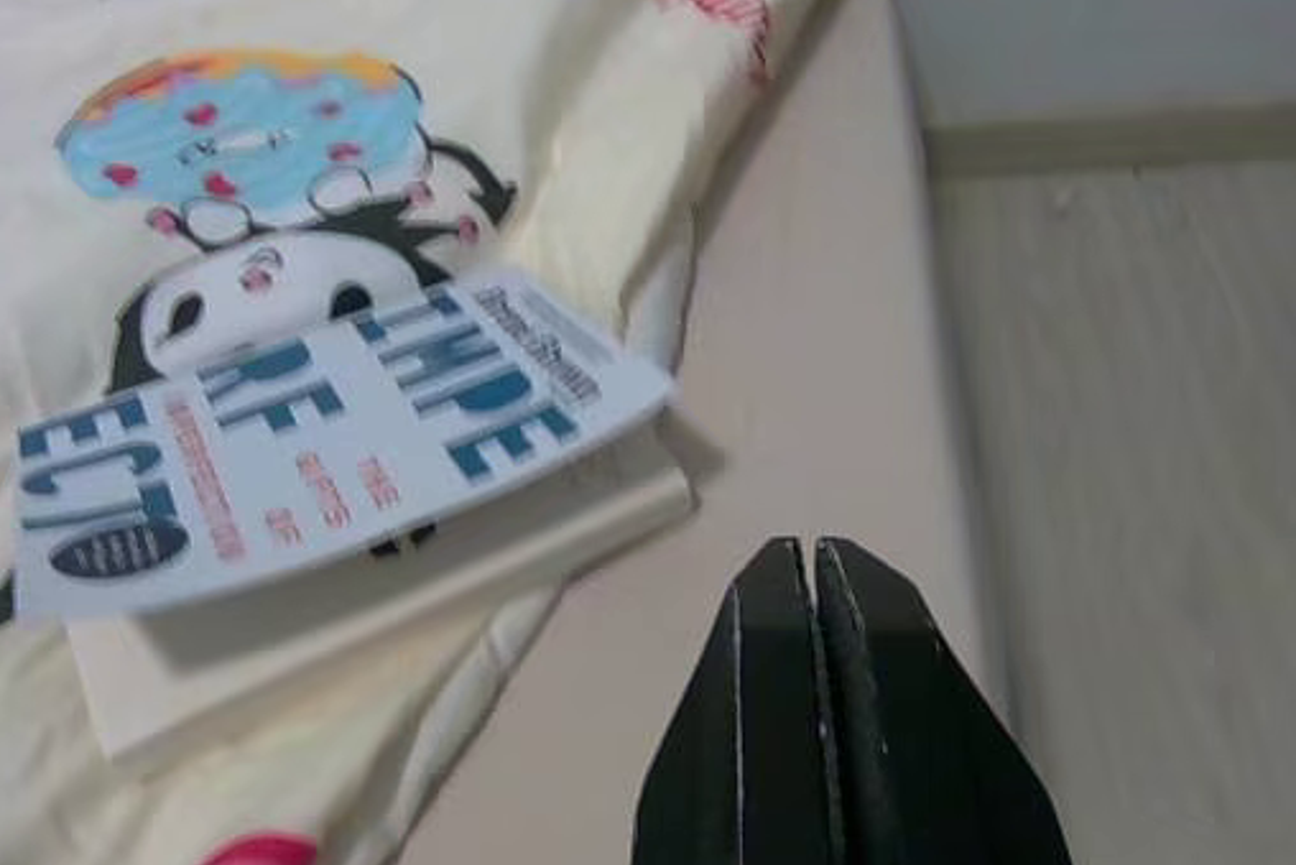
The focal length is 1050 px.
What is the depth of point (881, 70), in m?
0.556
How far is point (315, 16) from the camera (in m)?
0.513
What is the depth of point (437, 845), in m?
0.309
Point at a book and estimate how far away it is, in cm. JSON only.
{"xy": [177, 677], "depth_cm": 31.0}
